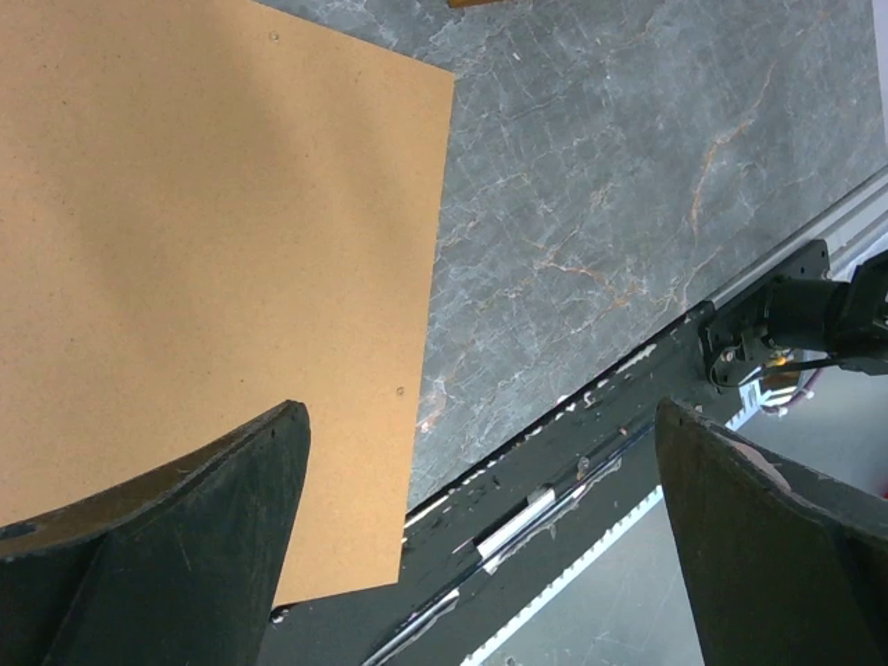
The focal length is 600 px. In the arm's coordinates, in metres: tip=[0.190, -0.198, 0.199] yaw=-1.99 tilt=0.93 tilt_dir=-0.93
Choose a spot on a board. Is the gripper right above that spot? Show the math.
Board: pixel (139, 236)
Going straight down, the gripper lands at: (279, 340)
Gap right in the image ≈ -0.060 m
Gap up in the image ≈ 0.052 m
Image right, in the arm's axes = (cos(yaw), sin(yaw)) = (cos(-1.99), sin(-1.99)) = (-0.407, -0.913)
Image up, in the arm's axes = (-sin(yaw), cos(yaw)) = (0.913, -0.407)
Move = gap right × image right + gap up × image up = -0.060 × (-0.407, -0.913) + 0.052 × (0.913, -0.407) = (0.072, 0.034) m
New position = tip + move = (0.190, -0.198) + (0.072, 0.034) = (0.262, -0.164) m
Distance to move = √(0.072² + 0.034²) = 0.080 m
Lined up (within 0.02 m)? 0.080 ≥ 0.02, so no
